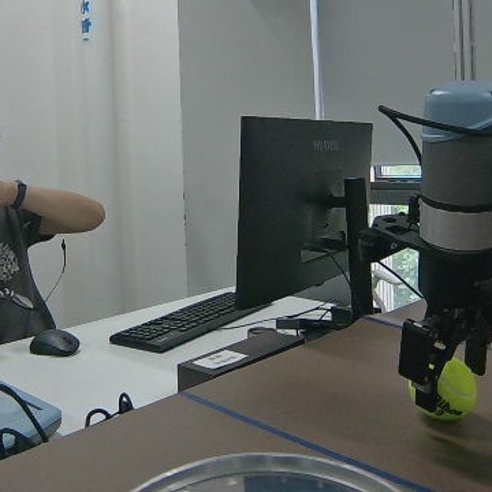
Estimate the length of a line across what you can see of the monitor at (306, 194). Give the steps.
Real size ~ 31.6 cm
Edge pixels: (304, 288), (309, 119)
Apparent size = sqrt((309 - 304)**2 + (288 - 119)**2) = 169 px
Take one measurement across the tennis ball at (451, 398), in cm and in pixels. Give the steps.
Real size ~ 6.1 cm
Edge pixels: (439, 420), (469, 369)
Apparent size = sqrt((469 - 439)**2 + (420 - 369)**2) = 59 px
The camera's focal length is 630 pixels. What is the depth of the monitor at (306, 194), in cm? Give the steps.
Distance = focal length * real size / apparent size = 630 * 31.6 / 169 = 117.8 cm
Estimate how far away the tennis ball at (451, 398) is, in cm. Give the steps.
Distance = focal length * real size / apparent size = 630 * 6.1 / 59 = 65.1 cm
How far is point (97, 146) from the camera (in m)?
2.653
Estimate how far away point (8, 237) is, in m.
1.517
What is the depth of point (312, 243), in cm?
119.9
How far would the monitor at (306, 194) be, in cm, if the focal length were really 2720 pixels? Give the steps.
Distance = focal length * real size / apparent size = 2720 * 31.6 / 169 = 508.6 cm
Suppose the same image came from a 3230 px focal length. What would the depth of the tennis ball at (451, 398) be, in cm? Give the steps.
Distance = focal length * real size / apparent size = 3230 * 6.1 / 59 = 333.9 cm
